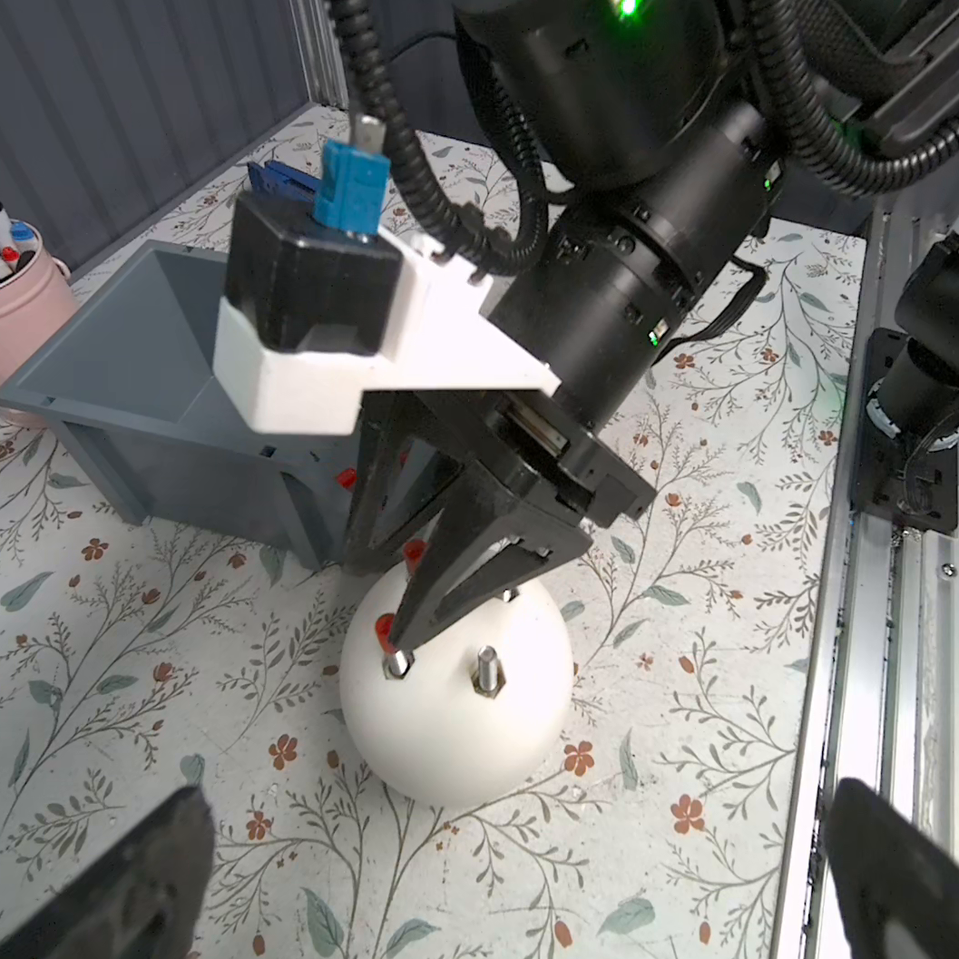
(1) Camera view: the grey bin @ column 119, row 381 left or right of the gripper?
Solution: left
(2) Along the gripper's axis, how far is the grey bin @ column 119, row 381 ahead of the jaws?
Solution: 34.2 cm
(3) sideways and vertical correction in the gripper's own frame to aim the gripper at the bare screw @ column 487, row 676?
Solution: left 0.9 cm / down 10.0 cm
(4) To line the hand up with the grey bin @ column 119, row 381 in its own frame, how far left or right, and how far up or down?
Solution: left 27.1 cm / down 5.3 cm
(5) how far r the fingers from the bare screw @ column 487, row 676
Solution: 16.3 cm
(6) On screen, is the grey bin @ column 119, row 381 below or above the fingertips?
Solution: above
